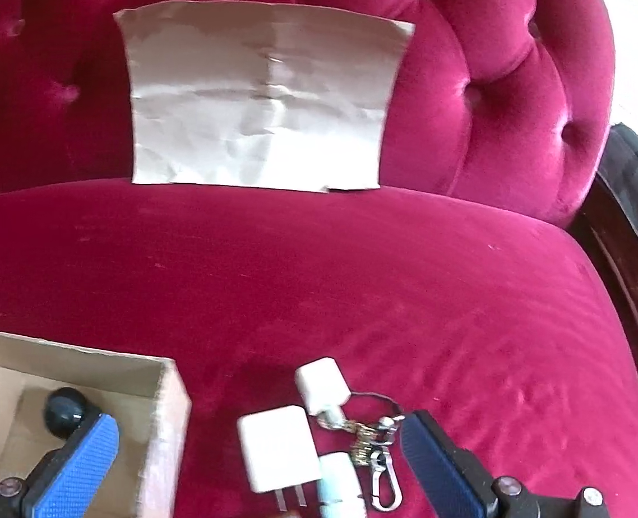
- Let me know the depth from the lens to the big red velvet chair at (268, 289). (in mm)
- Maybe 297 millimetres.
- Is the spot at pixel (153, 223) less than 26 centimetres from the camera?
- no
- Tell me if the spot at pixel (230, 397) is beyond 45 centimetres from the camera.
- no
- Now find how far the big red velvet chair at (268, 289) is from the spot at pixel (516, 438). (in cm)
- Straight line: 25.8 centimetres.
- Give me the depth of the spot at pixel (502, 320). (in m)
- It's roughly 0.308 metres from the lens.
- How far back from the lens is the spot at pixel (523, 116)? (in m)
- Close to 0.389 metres.
